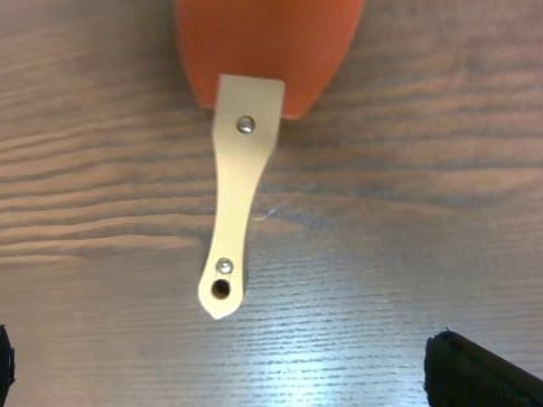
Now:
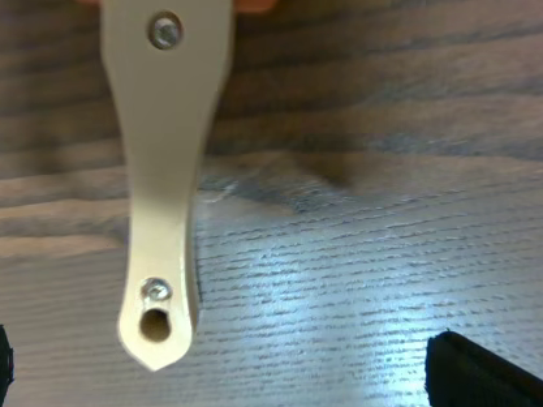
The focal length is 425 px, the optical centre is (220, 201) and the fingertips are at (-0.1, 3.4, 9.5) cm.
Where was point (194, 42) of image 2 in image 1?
[260, 131]
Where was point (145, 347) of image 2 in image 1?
[212, 302]
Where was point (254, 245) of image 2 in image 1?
[283, 248]
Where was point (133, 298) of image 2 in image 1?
[210, 269]
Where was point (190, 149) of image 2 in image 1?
[252, 184]
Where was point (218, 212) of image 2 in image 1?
[263, 226]
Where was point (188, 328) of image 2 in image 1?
[240, 292]
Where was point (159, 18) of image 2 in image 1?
[243, 118]
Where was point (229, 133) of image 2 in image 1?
[272, 181]
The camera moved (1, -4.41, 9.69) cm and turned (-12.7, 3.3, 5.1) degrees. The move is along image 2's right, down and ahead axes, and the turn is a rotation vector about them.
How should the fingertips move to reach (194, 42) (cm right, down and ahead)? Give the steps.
Same point in image 1: (260, 131)
Lens distortion: small
Corrected for the turn = (260, 131) rotated by (12.7, -3.3, -5.1) degrees = (226, 27)
Shift in x = 226 - 194 = 32 px
Pixels from centre = 226 - 220 = 6 px
Depth = (focal length · move right - pixels from centre · move ahead) / shift = (425 · 1 - 6 · 9.69) / 32 = (425 - 58.14) / 32 = 366.86 / 32 = 11.5 cm
Right of the camera = (x - centre x) · depth / focal length = (194 - 220) · 11.5 / 425 = -0.7 cm
Down from the camera = (y - centre y) · depth / focal length = (42 - 201) · 11.5 / 425 = -4.3 cm
From the fingertips = (right, down, depth) - fingertips = (-0.7, -4.3, 11.5) - (-0.1, 3.4, 9.5) = (-0.6, -7.7, 2.0) cm
Would closing now pinch that exact spot? no
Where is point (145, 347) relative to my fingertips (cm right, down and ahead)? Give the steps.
Same point in image 1: (212, 302)
Lens distortion: small
Corrected for the turn = (212, 302) rotated by (12.7, -3.3, -5.1) degrees = (193, 208)
Shift in y = 208 - 347 = -139 px
Pixels from centre = 208 - 201 = 7 px
Depth = (focal length · move down - pixels from centre · move ahead) / shift = (425 · (-4.41) - 7 · 9.69) / (-139) = (-1874.25 - 67.83) / (-139) = -1942.08 / (-139) = 14.0 cm
Right of the camera = (x - centre x) · depth / focal length = (145 - 220) · 14.0 / 425 = -2.5 cm
Down from the camera = (y - centre y) · depth / focal length = (347 - 201) · 14.0 / 425 = 4.8 cm
From the fingertips = (right, down, depth) - fingertips = (-2.5, 4.8, 14.0) - (-0.1, 3.4, 9.5) = (-2.4, 1.4, 4.5) cm
Would closing now pinch that exact spot? no
